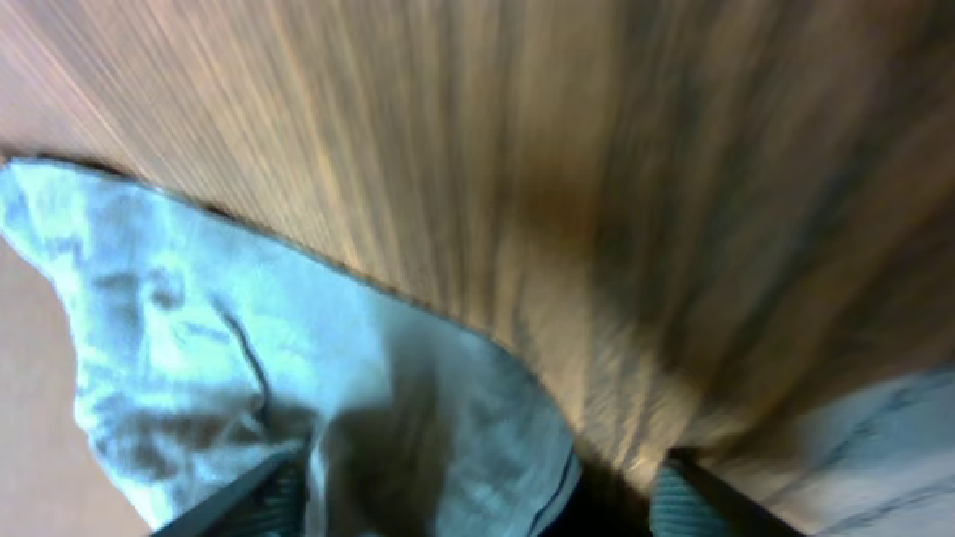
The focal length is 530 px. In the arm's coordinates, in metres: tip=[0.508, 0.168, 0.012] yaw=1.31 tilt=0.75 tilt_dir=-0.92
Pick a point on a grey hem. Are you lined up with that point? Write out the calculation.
Grey hem: pixel (436, 438)
Spot straight below the gripper: (522, 404)
Gap right in the picture ~ -0.014 m
Gap up in the picture ~ -0.013 m
Picture right, in the arm's axes = (cos(yaw), sin(yaw)) = (cos(1.31), sin(1.31)) = (0.258, 0.966)
Picture up, in the arm's axes = (-sin(yaw), cos(yaw)) = (-0.966, 0.258)
Move = gap right * picture right + gap up * picture up = -0.014 * (0.258, 0.966) + (-0.013) * (-0.966, 0.258) = (0.009, -0.017) m
Goal = tip + move = (0.508, 0.168) + (0.009, -0.017) = (0.517, 0.151) m
Length of the move = sqrt(0.009**2 + (-0.017)**2) = 0.019 m
Lined up (within 0.02 m)? 0.019 < 0.02, so yes
